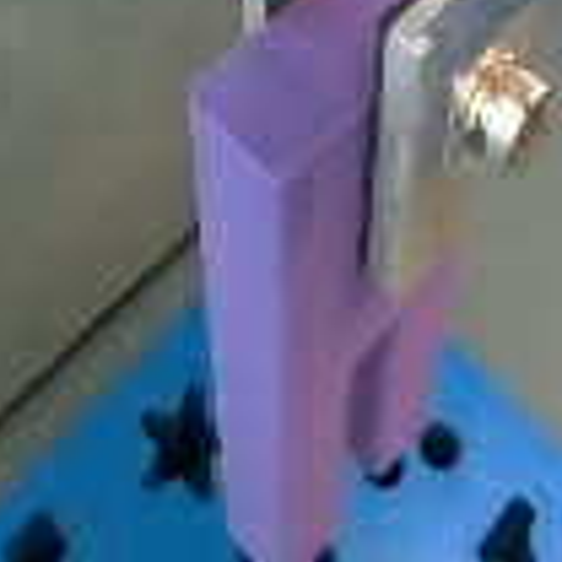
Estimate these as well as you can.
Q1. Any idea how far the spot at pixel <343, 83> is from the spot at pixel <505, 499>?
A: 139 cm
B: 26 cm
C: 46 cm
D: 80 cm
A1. B

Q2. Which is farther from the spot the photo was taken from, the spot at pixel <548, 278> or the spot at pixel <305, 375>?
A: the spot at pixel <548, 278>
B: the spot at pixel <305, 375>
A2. A

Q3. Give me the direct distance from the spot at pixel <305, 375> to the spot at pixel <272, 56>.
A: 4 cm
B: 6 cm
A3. A

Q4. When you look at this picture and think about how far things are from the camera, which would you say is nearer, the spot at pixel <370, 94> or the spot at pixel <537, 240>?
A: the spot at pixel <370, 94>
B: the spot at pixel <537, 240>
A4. A

